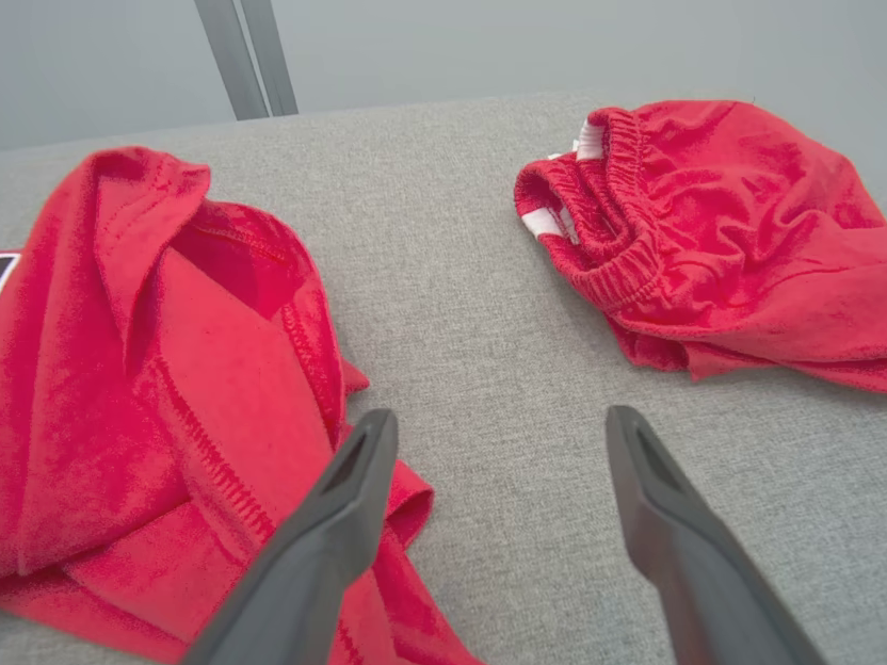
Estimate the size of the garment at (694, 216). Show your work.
Actual span ≈ 16.6 cm
Opposite edges: (589, 114), (873, 390)
Span in pixels = sqrt((873 - 589)^2 + (390 - 114)^2) = 396 px
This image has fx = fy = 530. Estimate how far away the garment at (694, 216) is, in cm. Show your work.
Depth = focal length * actual span / span in pixels = 530 * 16.6 / 396 = 22.2 cm
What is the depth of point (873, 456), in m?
0.19
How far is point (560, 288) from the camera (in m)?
0.24
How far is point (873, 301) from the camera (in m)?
0.19
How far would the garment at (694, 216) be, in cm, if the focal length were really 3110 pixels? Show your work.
Depth = focal length * actual span / span in pixels = 3110 * 16.6 / 396 = 130.4 cm
